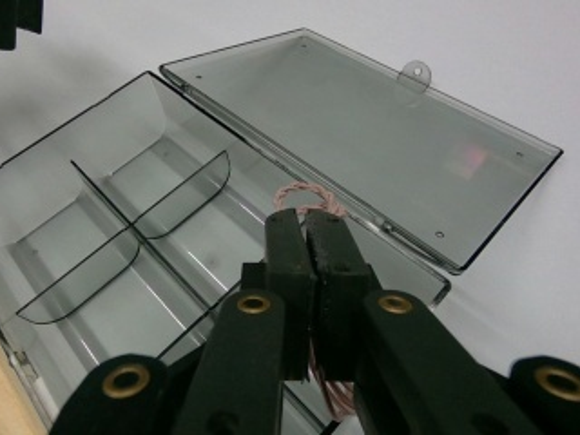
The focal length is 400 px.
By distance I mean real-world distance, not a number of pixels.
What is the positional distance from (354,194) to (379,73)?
102 millimetres

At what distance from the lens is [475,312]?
0.174m

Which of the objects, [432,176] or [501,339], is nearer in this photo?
[501,339]

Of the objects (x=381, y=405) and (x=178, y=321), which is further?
(x=178, y=321)

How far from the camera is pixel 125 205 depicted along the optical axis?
0.214m

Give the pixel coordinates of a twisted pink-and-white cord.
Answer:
(305,196)

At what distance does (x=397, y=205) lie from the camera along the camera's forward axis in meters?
0.205

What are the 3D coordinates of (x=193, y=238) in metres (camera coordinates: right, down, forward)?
(-0.050, 0.011, 0.200)

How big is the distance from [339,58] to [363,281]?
235mm

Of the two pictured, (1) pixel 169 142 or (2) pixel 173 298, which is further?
(1) pixel 169 142

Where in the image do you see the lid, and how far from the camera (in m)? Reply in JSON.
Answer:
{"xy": [365, 127], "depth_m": 0.235}

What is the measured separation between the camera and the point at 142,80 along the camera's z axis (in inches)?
8.11

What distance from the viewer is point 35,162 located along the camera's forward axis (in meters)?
0.185

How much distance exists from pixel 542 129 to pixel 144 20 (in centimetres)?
29.9

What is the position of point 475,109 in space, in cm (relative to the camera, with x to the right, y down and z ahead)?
(10.9, -6.4, 23.7)

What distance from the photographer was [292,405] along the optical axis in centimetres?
15.5

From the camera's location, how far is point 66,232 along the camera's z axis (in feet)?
0.677

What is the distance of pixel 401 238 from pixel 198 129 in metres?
0.124

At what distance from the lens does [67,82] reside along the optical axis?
0.280m
